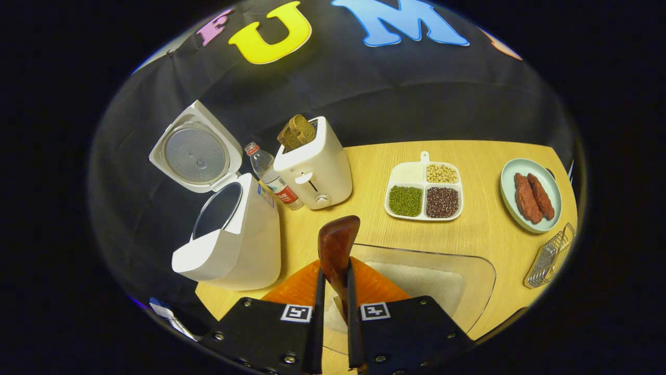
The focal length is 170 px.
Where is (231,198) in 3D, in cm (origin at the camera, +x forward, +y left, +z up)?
(33.0, 23.7, -1.8)

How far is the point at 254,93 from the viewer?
0.466 metres

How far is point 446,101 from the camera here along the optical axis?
1.111ft

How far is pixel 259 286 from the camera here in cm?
24.4

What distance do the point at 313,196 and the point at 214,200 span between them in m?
0.283

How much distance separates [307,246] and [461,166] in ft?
1.349

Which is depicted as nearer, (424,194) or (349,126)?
(424,194)

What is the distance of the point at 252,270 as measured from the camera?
21.8 cm

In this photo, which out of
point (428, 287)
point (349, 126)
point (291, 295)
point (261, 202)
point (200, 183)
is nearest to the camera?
point (291, 295)

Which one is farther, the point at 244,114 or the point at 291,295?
the point at 244,114

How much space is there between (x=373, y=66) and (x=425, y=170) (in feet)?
1.160

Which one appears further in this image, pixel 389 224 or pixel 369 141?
pixel 369 141

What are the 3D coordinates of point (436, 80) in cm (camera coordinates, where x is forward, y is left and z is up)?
(29.9, -28.6, 35.2)

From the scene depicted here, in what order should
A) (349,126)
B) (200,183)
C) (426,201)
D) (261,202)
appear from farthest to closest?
(349,126)
(200,183)
(261,202)
(426,201)

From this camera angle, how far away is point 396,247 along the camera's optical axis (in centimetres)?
26.1

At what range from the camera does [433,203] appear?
0.896ft

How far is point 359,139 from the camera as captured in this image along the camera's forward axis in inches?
21.77

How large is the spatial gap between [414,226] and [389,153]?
25.5 cm

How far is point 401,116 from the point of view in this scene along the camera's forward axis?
1.442 feet

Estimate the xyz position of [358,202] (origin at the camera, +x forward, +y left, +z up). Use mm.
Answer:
(367, -53, -29)

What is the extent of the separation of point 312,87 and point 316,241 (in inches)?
19.68

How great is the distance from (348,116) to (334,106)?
59mm

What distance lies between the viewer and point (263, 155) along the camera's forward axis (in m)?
0.311
